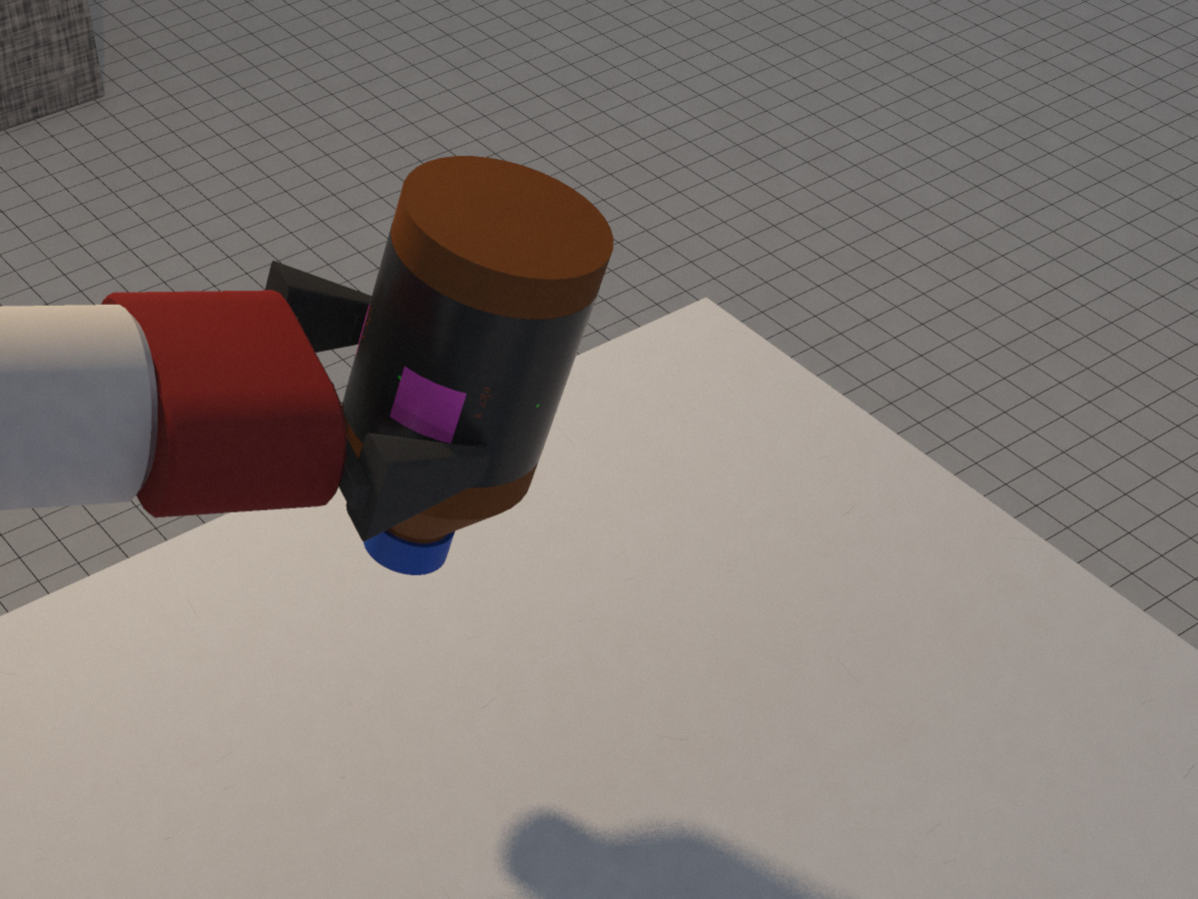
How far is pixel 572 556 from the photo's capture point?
86.4cm

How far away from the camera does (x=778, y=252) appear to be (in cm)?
271.8

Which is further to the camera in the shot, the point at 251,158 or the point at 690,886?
the point at 251,158

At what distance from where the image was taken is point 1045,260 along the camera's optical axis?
270.0 cm

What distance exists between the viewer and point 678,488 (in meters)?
0.90

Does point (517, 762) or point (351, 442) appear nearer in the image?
point (351, 442)

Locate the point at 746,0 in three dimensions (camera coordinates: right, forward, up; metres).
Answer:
(0.226, 3.257, 0.690)

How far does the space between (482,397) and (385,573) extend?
0.698 feet

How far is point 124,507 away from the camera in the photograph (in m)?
2.33

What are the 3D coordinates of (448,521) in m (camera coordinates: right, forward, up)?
(-0.049, 0.694, -0.024)

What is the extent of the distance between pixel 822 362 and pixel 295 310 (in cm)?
187.4

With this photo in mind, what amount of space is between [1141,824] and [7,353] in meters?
0.42

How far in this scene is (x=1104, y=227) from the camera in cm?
275.8

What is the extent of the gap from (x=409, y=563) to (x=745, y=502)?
208mm

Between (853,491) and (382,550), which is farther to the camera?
(853,491)

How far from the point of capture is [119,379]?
0.61m

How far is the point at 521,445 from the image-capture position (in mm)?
682
